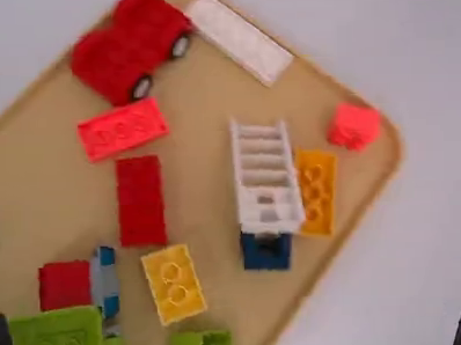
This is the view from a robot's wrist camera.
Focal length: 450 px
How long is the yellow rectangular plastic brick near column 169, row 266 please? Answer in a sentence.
The object referred to as the yellow rectangular plastic brick near column 169, row 266 is roughly 1.9 in long.

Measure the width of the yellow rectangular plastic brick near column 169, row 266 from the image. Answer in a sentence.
Measured across, the yellow rectangular plastic brick near column 169, row 266 comes to 1.2 in.

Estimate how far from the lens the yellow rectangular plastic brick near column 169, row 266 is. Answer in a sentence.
The yellow rectangular plastic brick near column 169, row 266 sits 12.3 in from the camera.

